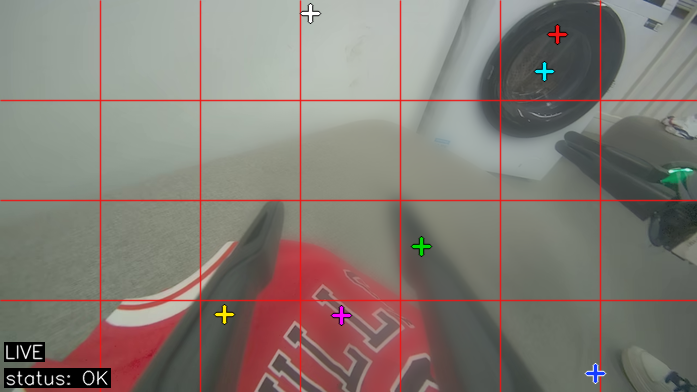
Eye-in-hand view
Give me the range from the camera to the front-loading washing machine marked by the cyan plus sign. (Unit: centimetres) 106.2
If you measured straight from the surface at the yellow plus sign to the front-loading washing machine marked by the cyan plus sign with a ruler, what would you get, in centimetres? 140.1
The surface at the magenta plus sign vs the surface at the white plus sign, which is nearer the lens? surface at the magenta plus sign
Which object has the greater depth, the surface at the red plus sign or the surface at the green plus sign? surface at the red plus sign
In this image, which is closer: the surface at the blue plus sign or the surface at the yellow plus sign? surface at the yellow plus sign
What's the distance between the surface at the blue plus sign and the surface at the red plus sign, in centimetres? 121.2
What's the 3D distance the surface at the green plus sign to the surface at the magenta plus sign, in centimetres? 14.2
